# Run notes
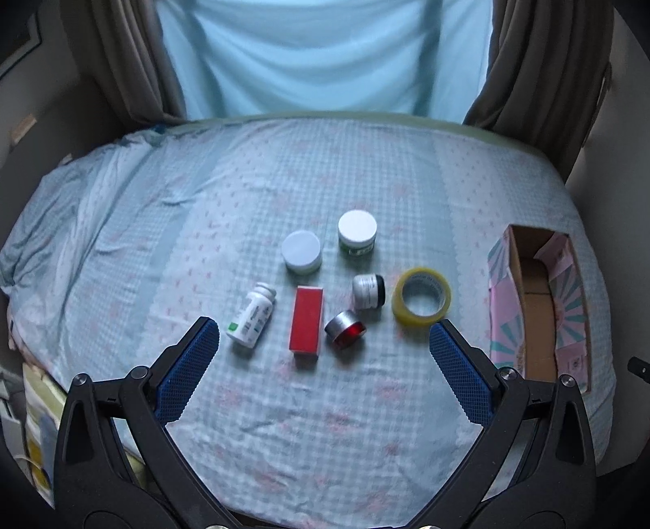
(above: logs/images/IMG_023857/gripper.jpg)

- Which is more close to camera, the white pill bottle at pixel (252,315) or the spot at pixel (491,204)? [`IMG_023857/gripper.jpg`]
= white pill bottle at pixel (252,315)
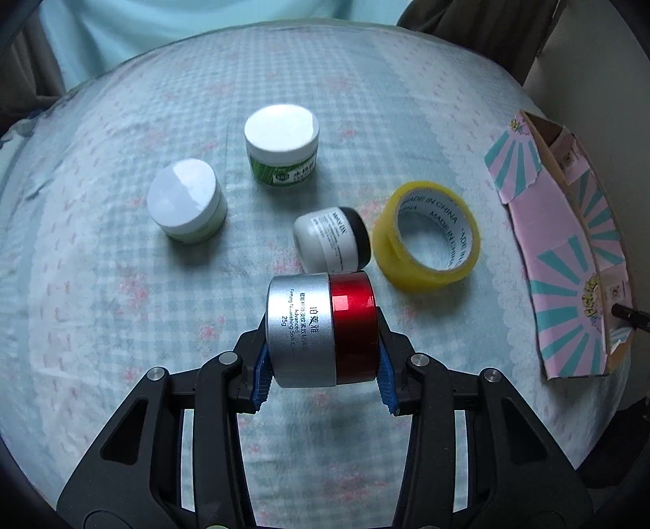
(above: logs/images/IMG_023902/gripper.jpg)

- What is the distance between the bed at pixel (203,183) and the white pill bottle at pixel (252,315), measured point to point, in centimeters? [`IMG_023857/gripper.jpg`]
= 41.5
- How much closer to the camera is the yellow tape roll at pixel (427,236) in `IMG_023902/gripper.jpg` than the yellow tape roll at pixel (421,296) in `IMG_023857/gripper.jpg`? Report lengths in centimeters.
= 17.2
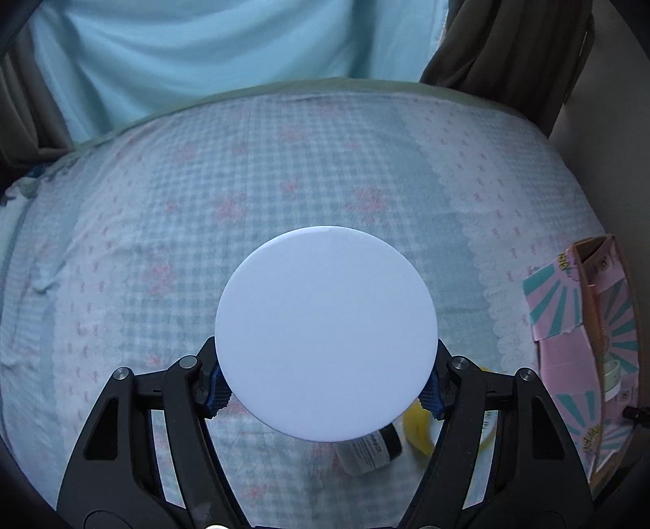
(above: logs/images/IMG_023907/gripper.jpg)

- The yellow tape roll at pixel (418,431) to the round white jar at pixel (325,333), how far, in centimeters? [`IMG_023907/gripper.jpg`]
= 16.9
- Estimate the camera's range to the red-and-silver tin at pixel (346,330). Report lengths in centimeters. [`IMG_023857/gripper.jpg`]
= 34.0
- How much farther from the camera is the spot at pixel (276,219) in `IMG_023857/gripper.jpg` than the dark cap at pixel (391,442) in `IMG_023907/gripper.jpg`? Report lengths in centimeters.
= 36.8
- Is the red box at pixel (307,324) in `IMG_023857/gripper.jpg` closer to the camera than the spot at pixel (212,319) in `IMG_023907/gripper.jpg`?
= No.
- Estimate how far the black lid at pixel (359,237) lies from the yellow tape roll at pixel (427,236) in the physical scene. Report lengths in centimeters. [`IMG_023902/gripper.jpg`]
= 9.7
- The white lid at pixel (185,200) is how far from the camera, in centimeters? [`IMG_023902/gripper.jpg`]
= 17.8
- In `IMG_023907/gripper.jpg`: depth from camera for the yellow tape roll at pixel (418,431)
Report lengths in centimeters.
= 15.3
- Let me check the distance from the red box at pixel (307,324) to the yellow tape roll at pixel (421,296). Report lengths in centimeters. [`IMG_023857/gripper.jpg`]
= 20.1
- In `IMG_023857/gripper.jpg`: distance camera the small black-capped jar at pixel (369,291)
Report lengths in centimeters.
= 36.9
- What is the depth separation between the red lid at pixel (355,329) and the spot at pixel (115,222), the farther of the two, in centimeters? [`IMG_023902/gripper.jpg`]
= 11.2
